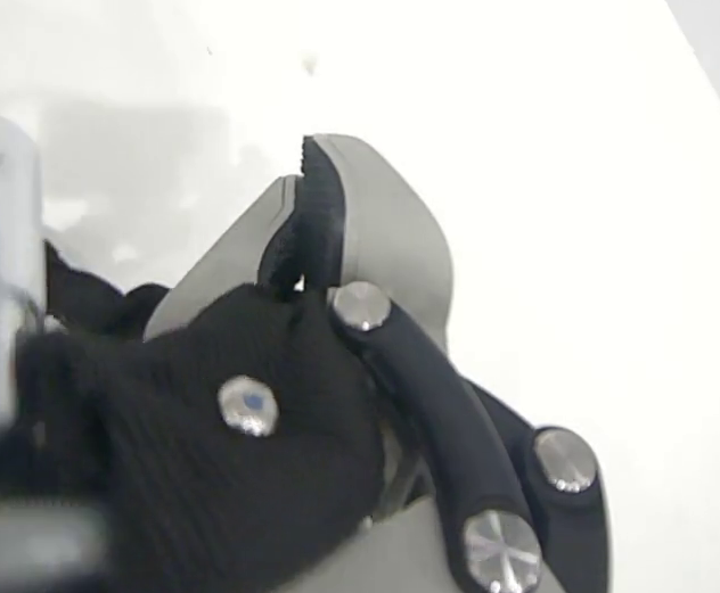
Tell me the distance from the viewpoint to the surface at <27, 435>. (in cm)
6.5 cm
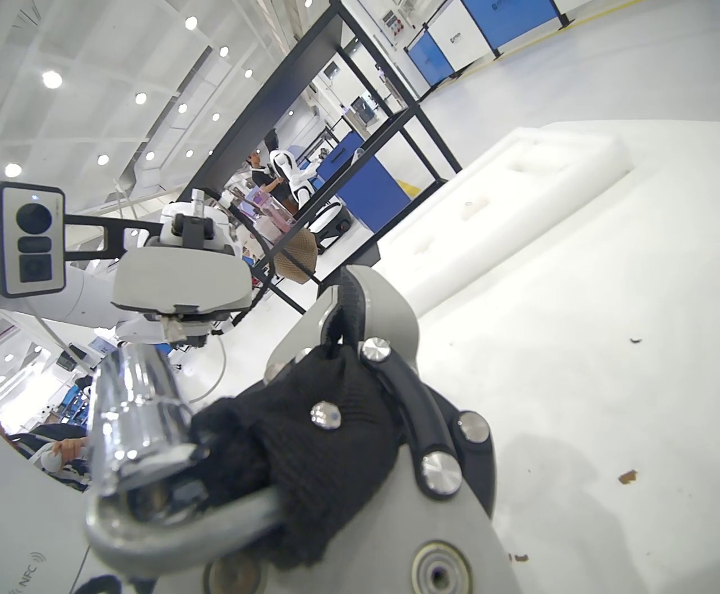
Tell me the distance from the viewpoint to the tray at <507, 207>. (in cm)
31.7 cm
